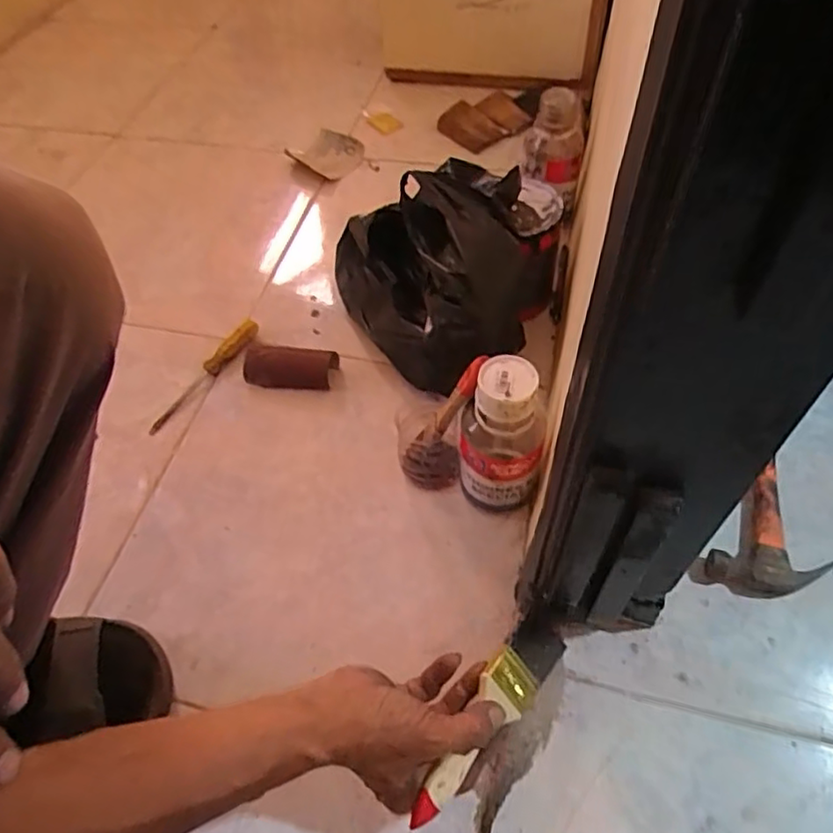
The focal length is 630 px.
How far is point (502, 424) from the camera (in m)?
0.536
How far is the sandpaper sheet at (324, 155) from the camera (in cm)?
96.7
